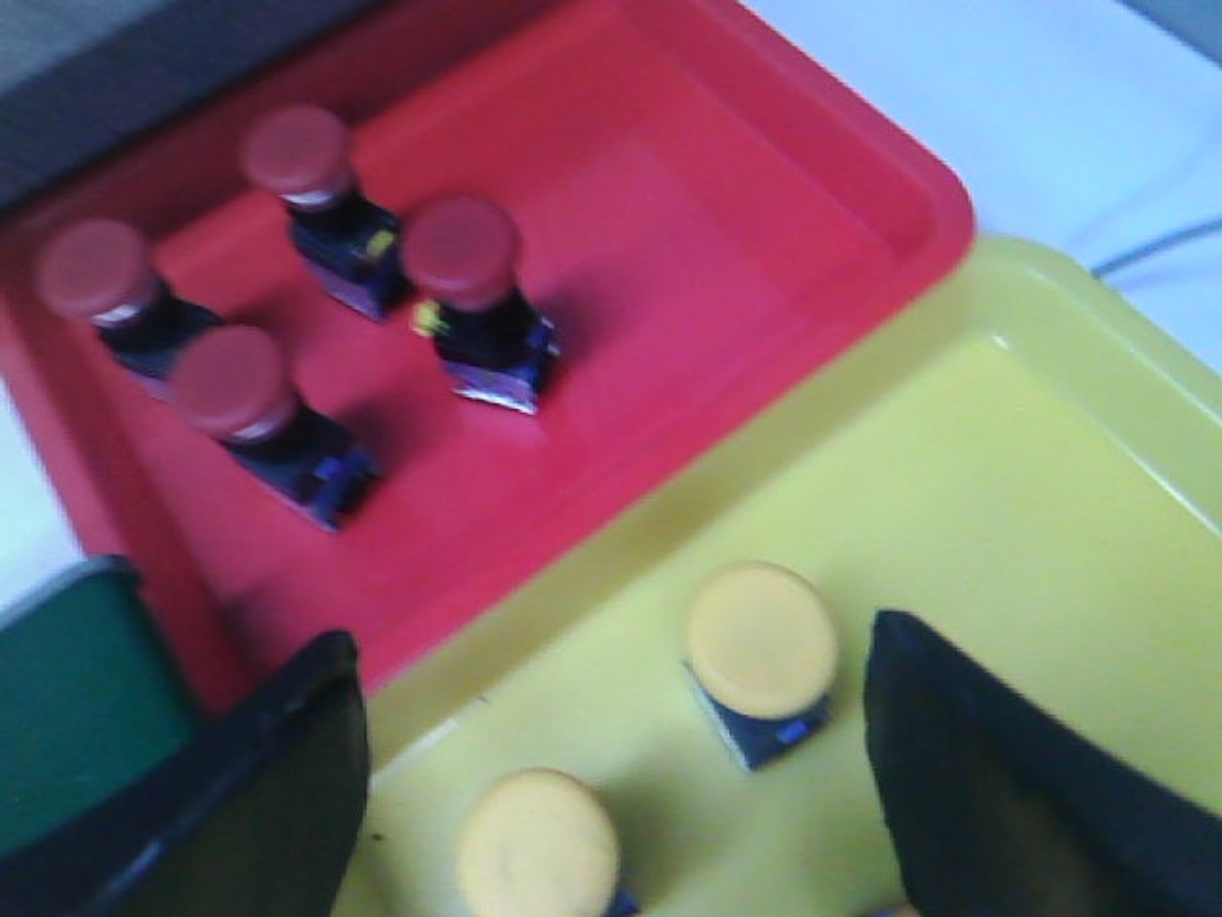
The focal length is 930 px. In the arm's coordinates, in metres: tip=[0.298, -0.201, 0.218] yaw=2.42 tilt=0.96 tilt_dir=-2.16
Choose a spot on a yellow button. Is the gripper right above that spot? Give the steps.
Yellow button: at (760, 639)
Spot straight below the gripper: (748, 905)
Gap right in the picture ≈ 0.015 m
Gap up in the picture ≈ 0.050 m
Picture right, in the arm's axes = (cos(yaw), sin(yaw)) = (cos(2.42), sin(2.42)) = (-0.751, 0.661)
Picture up, in the arm's axes = (-sin(yaw), cos(yaw)) = (-0.661, -0.751)
Move = gap right × picture right + gap up × picture up = 0.015 × (-0.751, 0.661) + 0.050 × (-0.661, -0.751) = (-0.044, -0.028) m
Goal = tip + move = (0.298, -0.201) + (-0.044, -0.028) = (0.254, -0.229) m
Distance to move = √((-0.044)² + (-0.028)²) = 0.052 m
Lined up (within 0.02 m)? 0.052 ≥ 0.02, so no
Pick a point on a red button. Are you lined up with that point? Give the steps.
Red button: at (461, 243)
Spot straight below the gripper: (748, 905)
Gap right in the picture ≈ -0.068 m
Gap up in the picture ≈ 0.188 m
Picture right, in the arm's axes = (cos(yaw), sin(yaw)) = (cos(2.42), sin(2.42)) = (-0.751, 0.661)
Picture up, in the arm's axes = (-sin(yaw), cos(yaw)) = (-0.661, -0.751)
Move = gap right × picture right + gap up × picture up = -0.068 × (-0.751, 0.661) + 0.188 × (-0.661, -0.751) = (-0.073, -0.186) m
Goal = tip + move = (0.298, -0.201) + (-0.073, -0.186) = (0.225, -0.387) m
Distance to move = √((-0.073)² + (-0.186)²) = 0.200 m
Lined up (within 0.02 m)? 0.200 ≥ 0.02, so no
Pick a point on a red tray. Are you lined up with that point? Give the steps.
Red tray: at (722, 218)
Spot straight below the gripper: (748, 905)
Gap right in the picture ≈ 0.017 m, after correcting for the viewing angle (in raw pixels, the point is left of the landing spot)
Gap up in the picture ≈ 0.260 m
Picture right, in the arm's axes = (cos(yaw), sin(yaw)) = (cos(2.42), sin(2.42)) = (-0.751, 0.661)
Picture up, in the arm's axes = (-sin(yaw), cos(yaw)) = (-0.661, -0.751)
Move = gap right × picture right + gap up × picture up = 0.017 × (-0.751, 0.661) + 0.260 × (-0.661, -0.751) = (-0.185, -0.184) m
Goal = tip + move = (0.298, -0.201) + (-0.185, -0.184) = (0.113, -0.385) m
Distance to move = √((-0.185)² + (-0.184)²) = 0.261 m
Lined up (within 0.02 m)? 0.261 ≥ 0.02, so no
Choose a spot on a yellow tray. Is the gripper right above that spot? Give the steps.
Yellow tray: at (999, 472)
Spot straight below the gripper: (748, 905)
Gap right in the picture ≈ 0.102 m
Gap up in the picture ≈ 0.134 m
Picture right, in the arm's axes = (cos(yaw), sin(yaw)) = (cos(2.42), sin(2.42)) = (-0.751, 0.661)
Picture up, in the arm's axes = (-sin(yaw), cos(yaw)) = (-0.661, -0.751)
Move = gap right × picture right + gap up × picture up = 0.102 × (-0.751, 0.661) + 0.134 × (-0.661, -0.751) = (-0.165, -0.033) m
Goal = tip + move = (0.298, -0.201) + (-0.165, -0.033) = (0.133, -0.234) m
Distance to move = √((-0.165)² + (-0.033)²) = 0.168 m
Lined up (within 0.02 m)? 0.168 ≥ 0.02, so no
